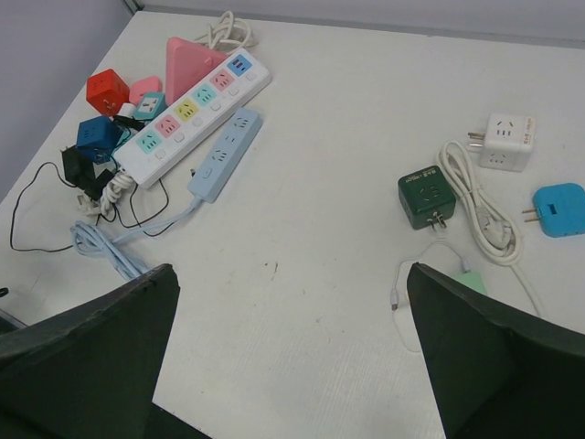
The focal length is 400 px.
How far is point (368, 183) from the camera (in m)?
0.580
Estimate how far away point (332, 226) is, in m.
0.567
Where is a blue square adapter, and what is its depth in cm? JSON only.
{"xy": [562, 209], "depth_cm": 47.8}
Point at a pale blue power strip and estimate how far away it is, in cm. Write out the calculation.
Pixel: (241, 128)
Endpoints: (198, 197), (252, 110)
Size in the image = √((252 - 198)² + (197 - 110)²) = 102 px
Real size ≈ 17.2 cm
Distance from the camera = focal length · real size / size in the image = 400 · 17.2 / 102 = 67.5 cm
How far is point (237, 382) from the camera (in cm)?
51.3
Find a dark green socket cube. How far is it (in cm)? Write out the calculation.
Pixel: (427, 198)
Endpoints: (415, 172), (439, 224)
Size in the image = √((439 - 415)² + (224 - 172)²) = 57 px
Real size ≈ 7.6 cm
Distance from the camera = focal length · real size / size in the image = 400 · 7.6 / 57 = 53.3 cm
